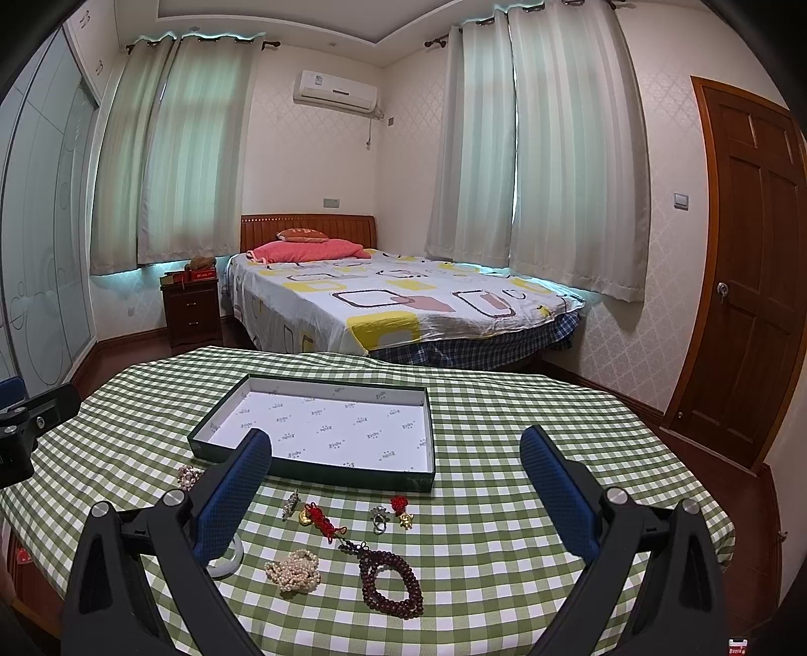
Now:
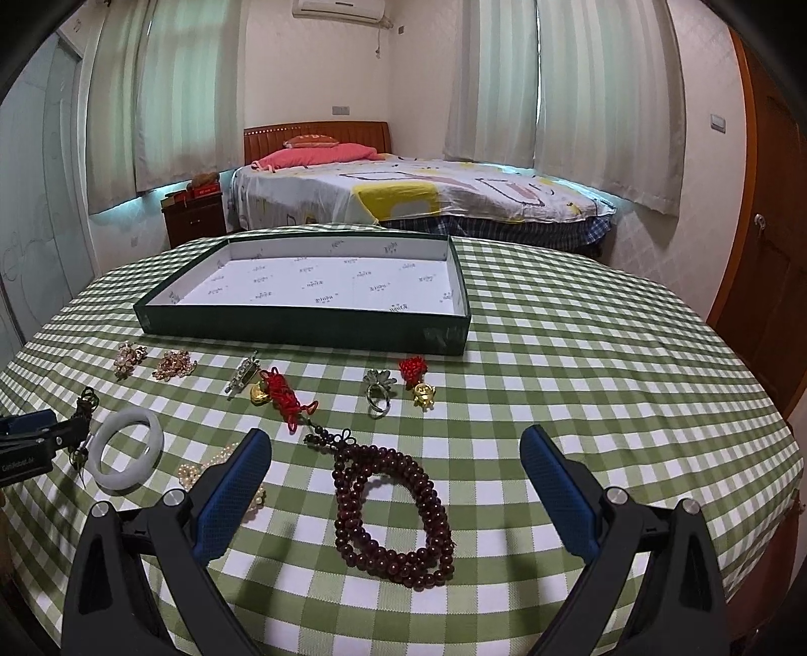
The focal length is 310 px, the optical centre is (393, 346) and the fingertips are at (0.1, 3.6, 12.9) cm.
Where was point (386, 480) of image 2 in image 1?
[386, 568]
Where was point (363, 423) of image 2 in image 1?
[371, 537]
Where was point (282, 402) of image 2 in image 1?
[322, 525]
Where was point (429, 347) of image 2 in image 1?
[409, 488]
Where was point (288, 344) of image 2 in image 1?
[316, 483]
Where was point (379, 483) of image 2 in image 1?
[382, 569]
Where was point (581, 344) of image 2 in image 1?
[517, 475]
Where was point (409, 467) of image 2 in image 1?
[399, 561]
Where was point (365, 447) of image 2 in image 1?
[375, 551]
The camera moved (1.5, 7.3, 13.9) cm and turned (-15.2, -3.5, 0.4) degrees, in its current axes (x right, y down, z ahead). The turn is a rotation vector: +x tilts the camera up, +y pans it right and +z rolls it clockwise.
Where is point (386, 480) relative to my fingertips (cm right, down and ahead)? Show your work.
Same point in image 1: (386, 568)
Lens distortion: significant, but it mostly cancels in the depth
Corrected for the turn = (386, 568) rotated by (15.2, 3.5, -0.4) degrees = (406, 461)
Disparity in x = 406 - 386 = 20 px
Pixels from centre = 406 - 393 = 13 px
Depth = (focal length × move right - pixels from centre × move ahead) / disparity = (310 × 1.5 - 13 × 13.9) / 20 = (465 - 180.7) / 20 = 284.3 / 20 = 14.2 cm
Right of the camera ≈ -0.4 cm
Down from the camera ≈ 6.6 cm
Offset = (right, down, depth) - fingertips = (-0.4, 6.6, 14.2) - (0.1, 3.6, 12.9) = (-0.5, 3.0, 1.3) cm
Is that point where the fingertips would close? no
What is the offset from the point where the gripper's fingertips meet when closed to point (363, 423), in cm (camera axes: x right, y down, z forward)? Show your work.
Same point in image 1: (371, 537)
Lens distortion: too large to triangulate
Depth by eye ≈ 18.2 cm
Right of the camera = (x - centre x) × depth / focal length = (363 - 393) × 18.2 / 310 = -1.8 cm
Down from the camera = (y - centre y) × depth / focal length = (423 - 346) × 18.2 / 310 = 4.5 cm
Offset = (right, down, depth) - fingertips = (-1.8, 4.5, 18.2) - (0.1, 3.6, 12.9) = (-1.9, 0.9, 5.3) cm
Is that point where the fingertips would close? no
